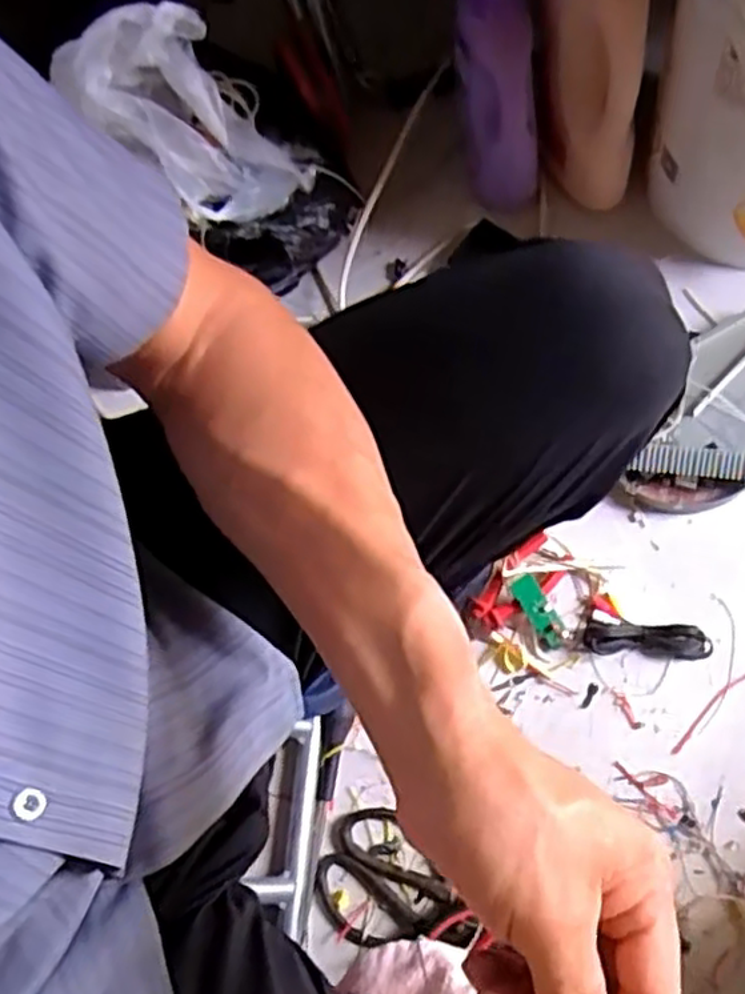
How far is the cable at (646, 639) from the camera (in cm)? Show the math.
Endpoints: (580, 637), (712, 646)
Physical span ≈ 13.2 cm
Apparent span = √((712 - 580)² + (646 - 637)²) = 132 px
Focal length ≈ 830 px
Distance = focal length × physical span / apparent span = 830 × 13.2 / 132 = 83.0 cm
